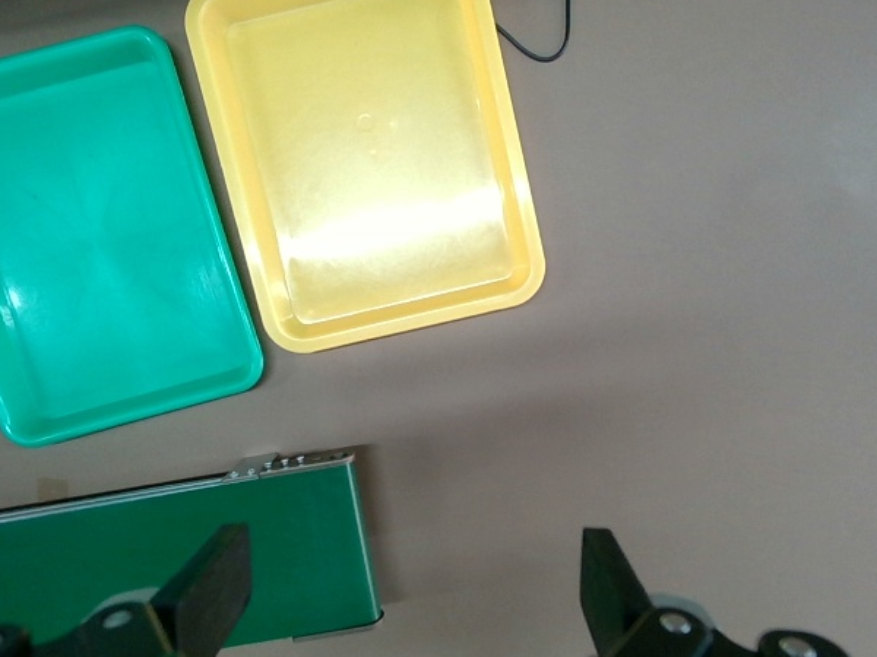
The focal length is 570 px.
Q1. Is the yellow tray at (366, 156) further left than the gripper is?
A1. yes

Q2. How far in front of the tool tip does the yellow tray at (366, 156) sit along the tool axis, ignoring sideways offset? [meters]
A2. 0.391

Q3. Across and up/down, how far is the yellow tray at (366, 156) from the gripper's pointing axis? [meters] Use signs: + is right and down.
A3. -0.072, -0.184

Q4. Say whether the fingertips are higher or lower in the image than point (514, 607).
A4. higher

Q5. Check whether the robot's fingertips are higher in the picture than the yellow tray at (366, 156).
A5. no

